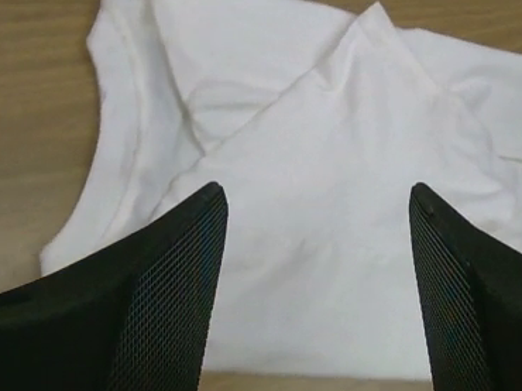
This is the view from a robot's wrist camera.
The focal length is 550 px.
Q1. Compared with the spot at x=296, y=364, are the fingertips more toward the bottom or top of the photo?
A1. Top.

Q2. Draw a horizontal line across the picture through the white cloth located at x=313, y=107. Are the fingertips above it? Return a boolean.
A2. False.

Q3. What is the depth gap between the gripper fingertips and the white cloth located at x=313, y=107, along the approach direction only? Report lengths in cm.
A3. Approx. 17.7 cm.

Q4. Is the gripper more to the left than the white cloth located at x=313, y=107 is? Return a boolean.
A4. False

